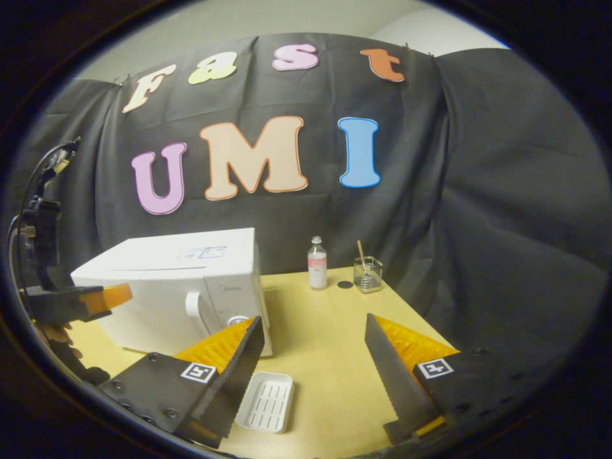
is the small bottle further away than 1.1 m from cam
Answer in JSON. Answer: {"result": false}
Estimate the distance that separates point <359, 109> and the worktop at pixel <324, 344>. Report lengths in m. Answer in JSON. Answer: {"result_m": 0.834}
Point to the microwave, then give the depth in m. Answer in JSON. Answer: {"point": [177, 287], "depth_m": 0.261}
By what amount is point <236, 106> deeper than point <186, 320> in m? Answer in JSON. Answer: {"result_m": 0.289}
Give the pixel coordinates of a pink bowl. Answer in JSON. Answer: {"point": null}
